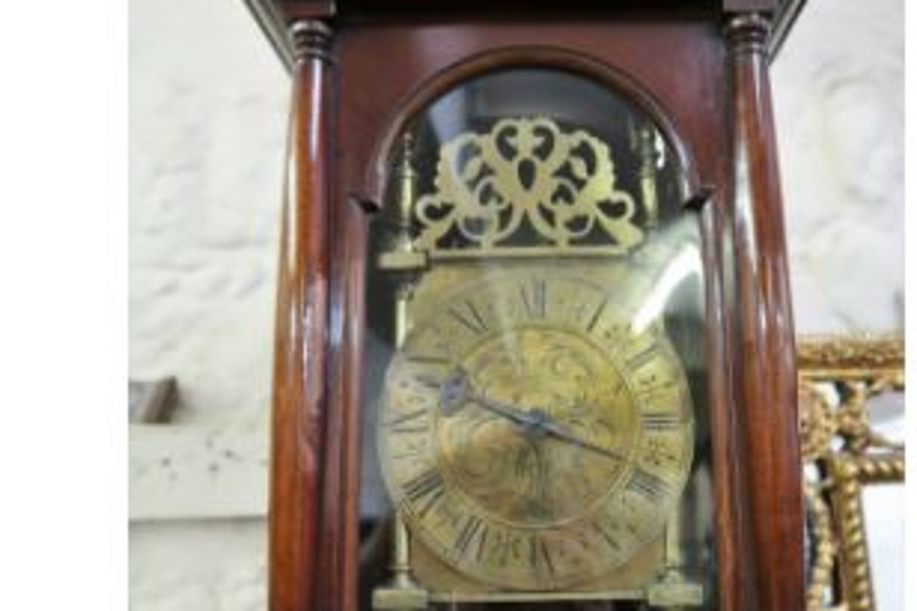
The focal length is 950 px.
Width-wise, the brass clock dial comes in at eight inches.
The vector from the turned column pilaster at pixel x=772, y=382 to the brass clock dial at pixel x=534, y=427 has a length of six inches.
